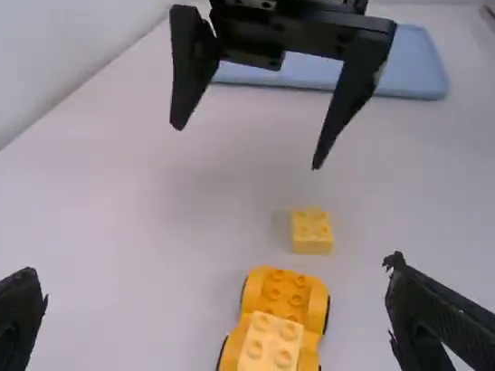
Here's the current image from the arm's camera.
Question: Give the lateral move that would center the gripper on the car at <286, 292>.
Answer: Lining my fingers up with the car at <286, 292> takes a sideways move of 5.1 centimetres to the right.

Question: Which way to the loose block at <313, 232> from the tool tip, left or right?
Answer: With the gripper as reference, the loose block at <313, 232> sits to the right.

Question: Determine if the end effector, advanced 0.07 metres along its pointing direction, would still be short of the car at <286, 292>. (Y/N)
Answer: Y

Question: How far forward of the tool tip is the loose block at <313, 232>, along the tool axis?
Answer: The fingertips would come level with the loose block at <313, 232> after a forward move of 16.7 centimetres.

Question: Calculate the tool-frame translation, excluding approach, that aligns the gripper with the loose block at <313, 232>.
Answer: The sideways and vertical offset from the gripper's axis to the loose block at <313, 232> is 8.3 centimetres to the right and 11.3 centimetres down.

